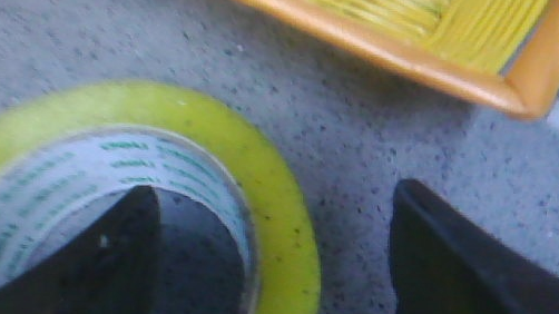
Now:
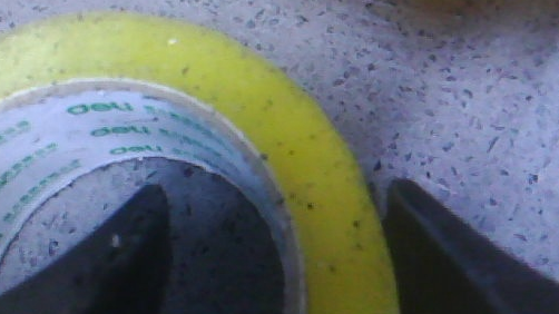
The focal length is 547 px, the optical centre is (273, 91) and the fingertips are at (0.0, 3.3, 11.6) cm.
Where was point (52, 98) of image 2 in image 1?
[94, 137]
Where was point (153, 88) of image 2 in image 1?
[165, 133]
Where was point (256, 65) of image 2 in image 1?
[237, 121]
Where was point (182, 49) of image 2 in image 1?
[186, 108]
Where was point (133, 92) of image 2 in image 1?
[150, 136]
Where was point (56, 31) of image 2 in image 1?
[100, 91]
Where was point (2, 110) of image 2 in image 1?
[59, 143]
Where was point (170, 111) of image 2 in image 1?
[175, 151]
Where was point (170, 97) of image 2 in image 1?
[177, 140]
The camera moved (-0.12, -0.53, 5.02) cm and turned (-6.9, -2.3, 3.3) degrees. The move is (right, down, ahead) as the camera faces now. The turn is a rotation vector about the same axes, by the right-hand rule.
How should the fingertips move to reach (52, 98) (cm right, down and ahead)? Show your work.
Same point in image 1: (94, 137)
Lens distortion: small
With the camera's turn undone = (94, 137) rotated by (6.9, 2.3, -3.3) degrees = (120, 80)
Disparity in x = 120 − 52 = 68 px
Pixels from centre = 120 − 273 = -153 px
Depth = (focal length × move right − pixels from centre × move ahead) / disparity = (547 × (-0.12) − (-153) × 5.02) / 68 = (-65.64 − (-768.06)) / 68 = 702.42 / 68 = 10.3 cm
Right of the camera = (x − centre x) × depth / focal length = (52 − 273) × 10.3 / 547 = -4.2 cm
Down from the camera = (y − centre y) × depth / focal length = (98 − 91) × 10.3 / 547 = 0.1 cm
From the fingertips = (right, down, depth) − fingertips = (-4.2, 0.1, 10.3) − (0.0, 3.3, 11.6) = (-4.2, -3.2, -1.3) cm
Would closing now pinch that exact spot? no
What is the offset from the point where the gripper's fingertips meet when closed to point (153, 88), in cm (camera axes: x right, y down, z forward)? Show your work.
Same point in image 1: (165, 133)
Lens distortion: small
With the camera's turn undone = (165, 133) rotated by (6.9, 2.3, -3.3) degrees = (189, 72)
Disparity in x = 189 − 153 = 36 px
Pixels from centre = 189 − 273 = -84 px
Depth = (focal length × move right − pixels from centre × move ahead) / disparity = (547 × (-0.12) − (-84) × 5.02) / 36 = (-65.64 − (-421.68)) / 36 = 356.04 / 36 = 9.9 cm
Right of the camera = (x − centre x) × depth / focal length = (153 − 273) × 9.9 / 547 = -2.2 cm
Down from the camera = (y − centre y) × depth / focal length = (88 − 91) × 9.9 / 547 = -0.1 cm
From the fingertips = (right, down, depth) − fingertips = (-2.2, -0.1, 9.9) − (0.0, 3.3, 11.6) = (-2.2, -3.4, -1.7) cm
Would closing now pinch that exact spot? no
